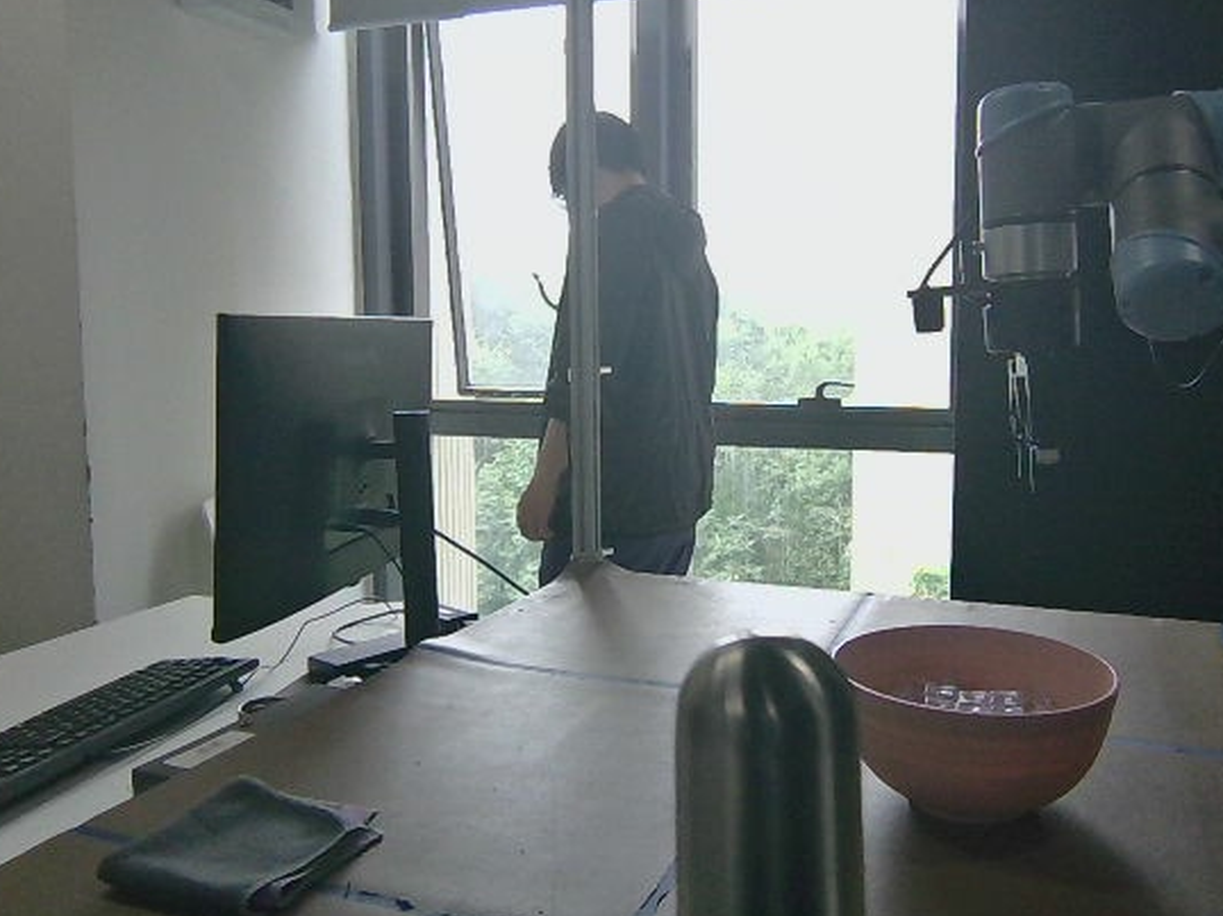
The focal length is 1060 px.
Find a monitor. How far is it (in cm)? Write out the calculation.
Location: (321, 467)
Edge pixels: (326, 317), (326, 596)
Size in pixels = 596 - 317 = 279 px
Actual size ≈ 31.7 cm
Depth = focal length · actual size / size in pixels = 1060 · 31.7 / 279 = 120.4 cm
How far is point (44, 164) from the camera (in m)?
2.181
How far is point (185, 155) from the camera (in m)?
2.462
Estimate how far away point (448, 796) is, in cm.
76.4
